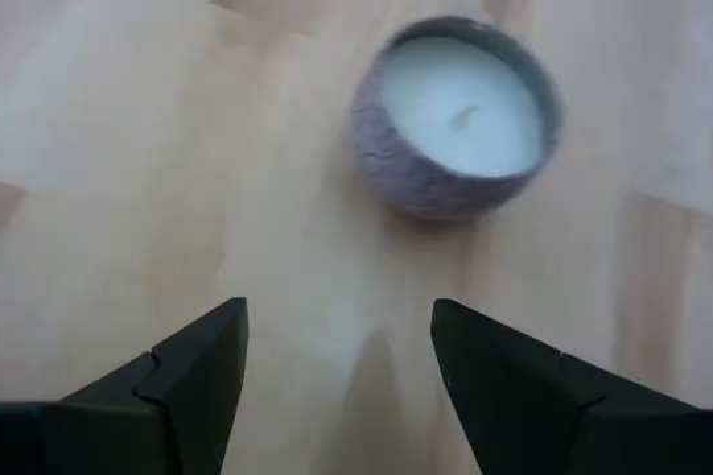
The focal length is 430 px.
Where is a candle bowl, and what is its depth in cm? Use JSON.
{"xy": [445, 193], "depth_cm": 11.9}
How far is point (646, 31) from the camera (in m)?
0.19
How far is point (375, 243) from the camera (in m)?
0.14
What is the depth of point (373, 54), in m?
0.16
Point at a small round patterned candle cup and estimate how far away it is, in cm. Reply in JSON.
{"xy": [456, 116], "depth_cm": 12.0}
